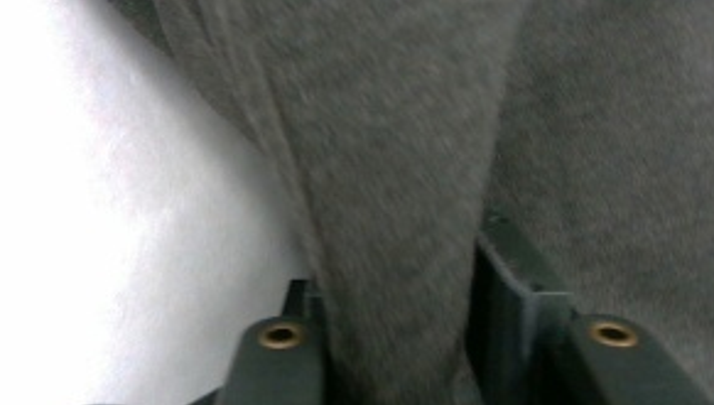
- Find the distance between the point at (344, 256) and the camera. In centimetres, please.
- 7.5 centimetres
- Please identify which of the point at (94, 99) and the point at (575, 77) is nearest the camera.
- the point at (94, 99)
- need distance the point at (575, 77) to the point at (94, 99)
In centimetres, please.
- 13.7 centimetres
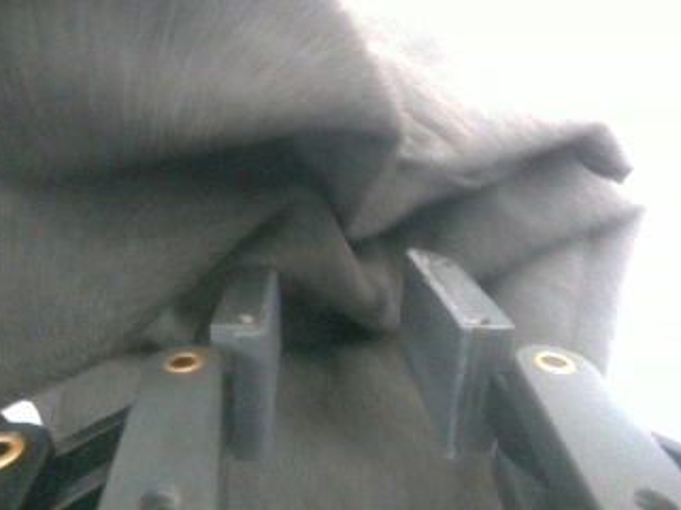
- Find the distance between the point at (530, 368) and the camera. In centimetres, please.
- 7.2 centimetres
- Please identify which of the point at (577, 372) and the point at (367, 209) is nearest the camera.
- the point at (577, 372)
- need distance the point at (318, 481) to the point at (533, 413)
In centimetres, please.
- 7.4 centimetres
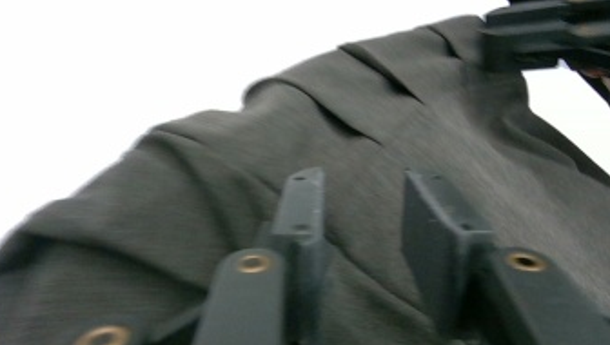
- Find the distance between the point at (527, 64) and the camera. In centimetres, please.
- 21.6 centimetres
- Please identify which of the point at (545, 260) and the point at (206, 73) is nearest the camera.
- the point at (545, 260)
- need distance the point at (509, 155) to the point at (396, 177)
In centimetres, please.
- 8.9 centimetres
